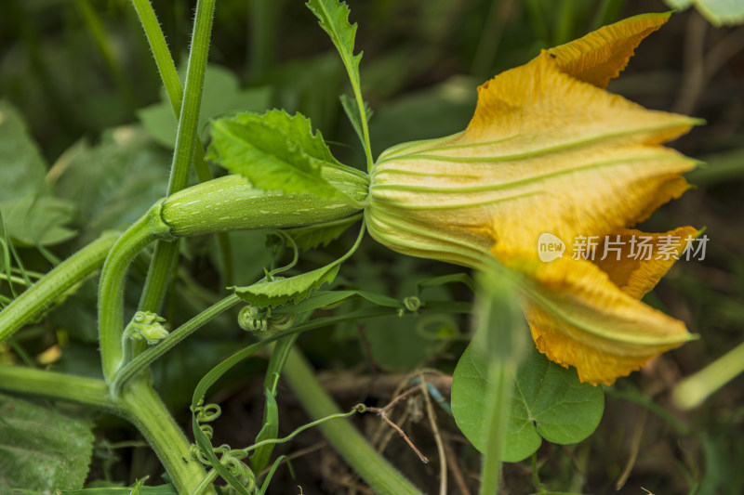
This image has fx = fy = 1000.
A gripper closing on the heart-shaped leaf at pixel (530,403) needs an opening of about five centimetres.
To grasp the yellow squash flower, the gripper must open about ten centimetres.
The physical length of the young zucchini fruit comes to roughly seven centimetres.
